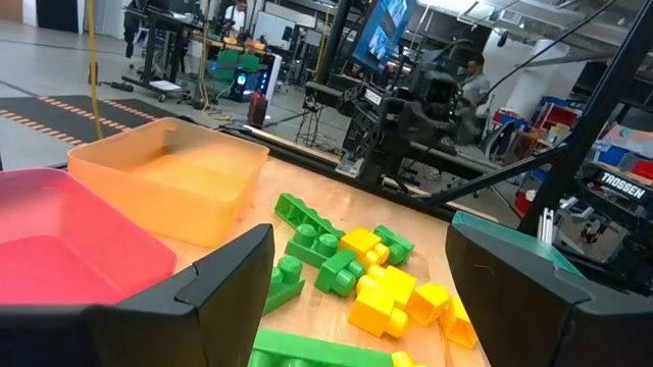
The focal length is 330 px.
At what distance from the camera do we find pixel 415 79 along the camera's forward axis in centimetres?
63.2

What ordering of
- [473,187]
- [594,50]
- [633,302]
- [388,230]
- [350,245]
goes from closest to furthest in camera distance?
[633,302] < [350,245] < [388,230] < [473,187] < [594,50]

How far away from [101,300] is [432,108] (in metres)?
0.532

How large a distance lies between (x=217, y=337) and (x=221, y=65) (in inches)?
191.27

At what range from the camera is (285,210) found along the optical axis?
51.0 cm

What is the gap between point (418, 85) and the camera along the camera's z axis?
2.033 feet

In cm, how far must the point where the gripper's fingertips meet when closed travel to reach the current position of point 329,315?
26.5

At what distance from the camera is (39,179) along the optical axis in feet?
1.026

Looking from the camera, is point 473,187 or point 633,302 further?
point 473,187

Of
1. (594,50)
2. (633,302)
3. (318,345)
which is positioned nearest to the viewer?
(633,302)

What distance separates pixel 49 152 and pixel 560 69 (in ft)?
18.590

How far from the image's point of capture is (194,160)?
1.915 ft

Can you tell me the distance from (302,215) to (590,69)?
18.174 feet

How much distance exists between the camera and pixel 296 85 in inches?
191.28

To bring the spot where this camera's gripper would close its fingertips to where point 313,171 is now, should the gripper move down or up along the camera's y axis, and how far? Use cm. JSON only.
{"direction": "up", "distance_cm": 5.2}

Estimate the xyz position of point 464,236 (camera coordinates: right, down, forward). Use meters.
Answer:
(0.039, 0.014, 0.095)

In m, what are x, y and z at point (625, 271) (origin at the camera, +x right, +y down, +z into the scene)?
(0.618, 0.178, 0.682)

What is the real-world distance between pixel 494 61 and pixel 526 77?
0.500 meters

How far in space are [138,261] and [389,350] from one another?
25.0 cm

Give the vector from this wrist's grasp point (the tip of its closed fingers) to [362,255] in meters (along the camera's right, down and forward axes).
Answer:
(0.033, 0.071, 0.320)

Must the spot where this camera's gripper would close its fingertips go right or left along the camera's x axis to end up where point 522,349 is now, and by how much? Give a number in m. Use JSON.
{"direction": "right", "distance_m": 0.032}

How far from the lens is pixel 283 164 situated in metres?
0.731

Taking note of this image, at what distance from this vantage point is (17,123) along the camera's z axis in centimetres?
239.1

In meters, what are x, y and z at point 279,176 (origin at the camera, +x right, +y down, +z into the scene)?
(-0.100, -0.019, 0.660)

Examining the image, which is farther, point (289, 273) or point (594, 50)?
point (594, 50)

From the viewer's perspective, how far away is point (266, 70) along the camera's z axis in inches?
183.69

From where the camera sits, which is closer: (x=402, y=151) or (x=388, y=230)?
(x=388, y=230)
